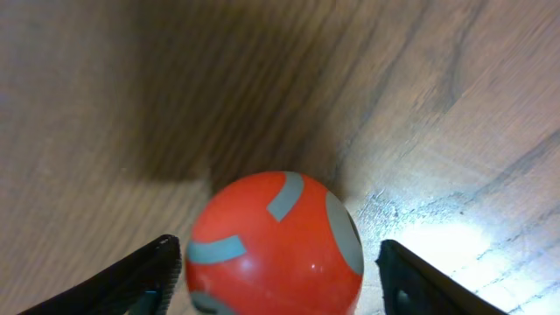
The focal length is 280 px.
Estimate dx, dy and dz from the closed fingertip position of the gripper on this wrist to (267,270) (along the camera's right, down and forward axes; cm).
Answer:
(-0.2, -0.7, -2.5)

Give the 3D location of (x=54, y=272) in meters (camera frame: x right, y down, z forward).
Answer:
(-0.117, 0.061, 0.148)

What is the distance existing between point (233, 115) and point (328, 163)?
0.044 meters

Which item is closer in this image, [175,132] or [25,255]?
[175,132]

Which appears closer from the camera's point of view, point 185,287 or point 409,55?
point 409,55

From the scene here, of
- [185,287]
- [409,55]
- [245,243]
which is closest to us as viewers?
[245,243]

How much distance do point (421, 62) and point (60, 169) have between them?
165mm

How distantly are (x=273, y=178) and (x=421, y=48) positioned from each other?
74mm

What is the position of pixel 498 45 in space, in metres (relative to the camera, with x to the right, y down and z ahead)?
(0.079, -0.040, 0.101)

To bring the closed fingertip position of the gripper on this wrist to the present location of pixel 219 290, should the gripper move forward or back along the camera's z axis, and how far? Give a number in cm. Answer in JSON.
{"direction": "back", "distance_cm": 2.4}

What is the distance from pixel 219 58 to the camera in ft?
0.373

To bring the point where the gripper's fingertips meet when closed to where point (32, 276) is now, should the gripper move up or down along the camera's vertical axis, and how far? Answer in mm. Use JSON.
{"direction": "down", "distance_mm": 29}

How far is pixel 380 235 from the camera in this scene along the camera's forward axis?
122 mm

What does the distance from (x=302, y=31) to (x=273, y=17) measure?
0.012 meters

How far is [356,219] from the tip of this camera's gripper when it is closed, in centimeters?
4.4

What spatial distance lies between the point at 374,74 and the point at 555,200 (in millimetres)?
86

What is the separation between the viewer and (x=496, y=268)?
0.119 meters

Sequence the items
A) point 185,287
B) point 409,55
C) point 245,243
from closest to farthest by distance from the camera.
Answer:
point 245,243, point 409,55, point 185,287

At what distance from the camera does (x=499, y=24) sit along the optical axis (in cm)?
9.9

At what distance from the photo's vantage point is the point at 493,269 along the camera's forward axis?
119 millimetres

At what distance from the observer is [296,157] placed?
4.68 inches

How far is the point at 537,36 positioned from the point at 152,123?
0.150 meters

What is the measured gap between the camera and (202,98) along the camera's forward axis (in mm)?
118

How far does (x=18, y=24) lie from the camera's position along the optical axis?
0.121m

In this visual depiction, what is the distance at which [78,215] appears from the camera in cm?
13.8

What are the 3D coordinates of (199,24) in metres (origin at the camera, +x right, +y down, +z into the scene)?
(-0.031, -0.052, 0.112)

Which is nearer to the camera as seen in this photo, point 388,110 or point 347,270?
point 347,270
